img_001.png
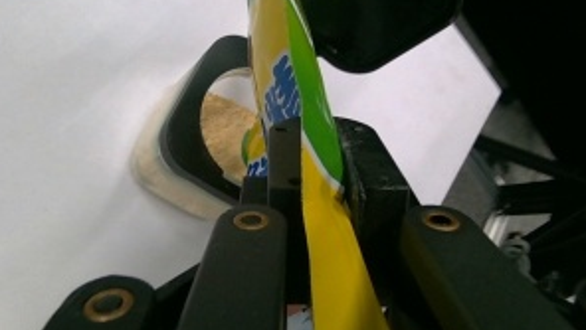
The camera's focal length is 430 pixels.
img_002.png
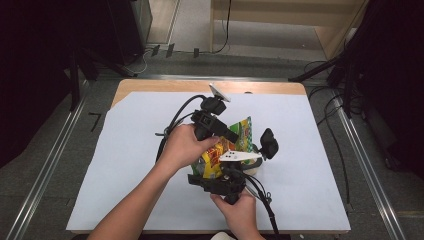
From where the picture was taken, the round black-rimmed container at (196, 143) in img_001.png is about 18.5 centimetres away.
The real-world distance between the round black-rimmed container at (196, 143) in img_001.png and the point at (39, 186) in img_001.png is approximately 10.1 centimetres.
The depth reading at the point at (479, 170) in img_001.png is 147.1 centimetres.
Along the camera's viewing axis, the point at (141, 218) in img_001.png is 24.6 centimetres out.
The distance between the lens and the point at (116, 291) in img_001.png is 6.2 centimetres.
